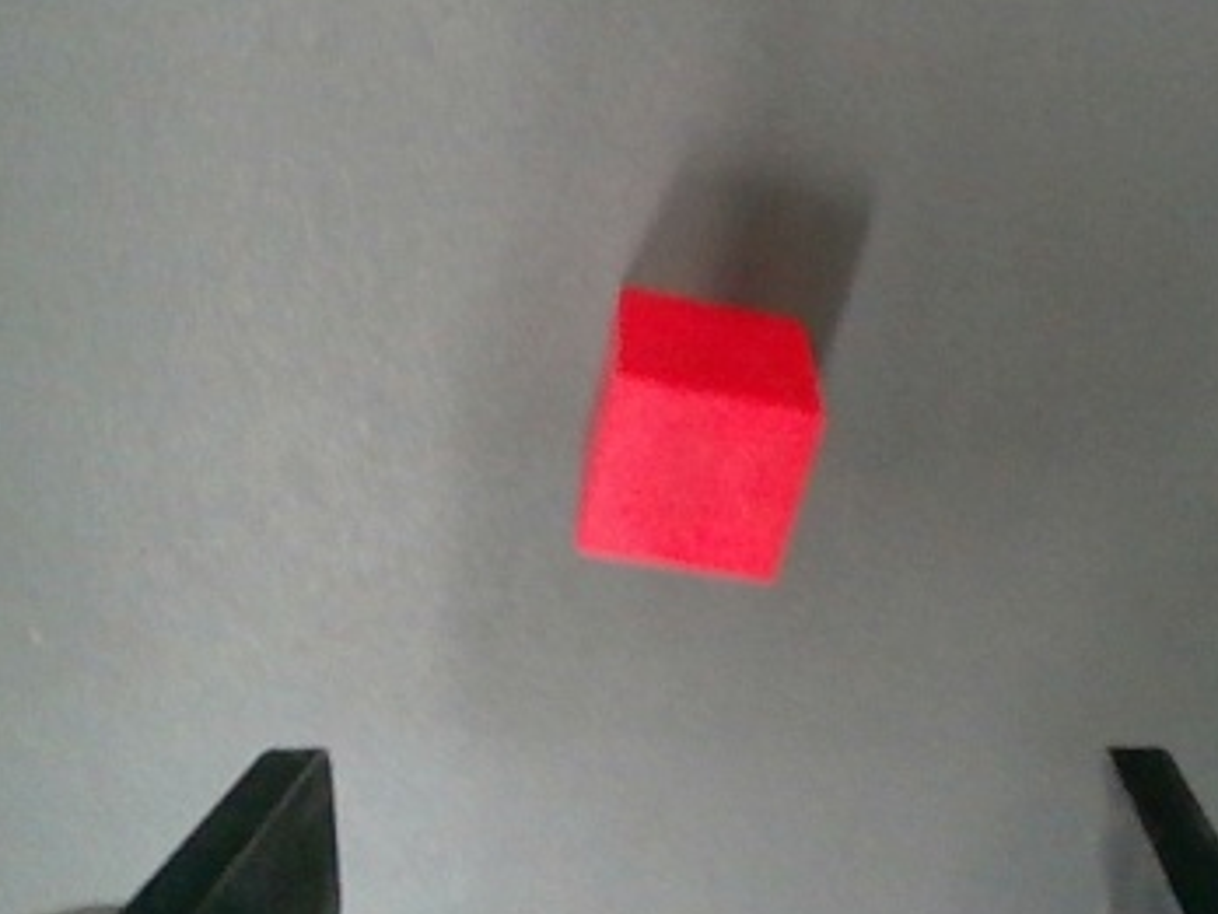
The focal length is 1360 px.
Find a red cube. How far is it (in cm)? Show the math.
Pixel: (712, 407)
Endpoints: (681, 568), (729, 306)
Apparent size = sqrt((729 - 681)^2 + (568 - 306)^2) = 266 px
Actual size: about 4.7 cm
Depth = focal length * actual size / apparent size = 1360 * 4.7 / 266 = 24.0 cm
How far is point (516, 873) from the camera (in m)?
0.314
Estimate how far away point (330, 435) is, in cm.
25.7
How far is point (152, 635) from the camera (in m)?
0.276
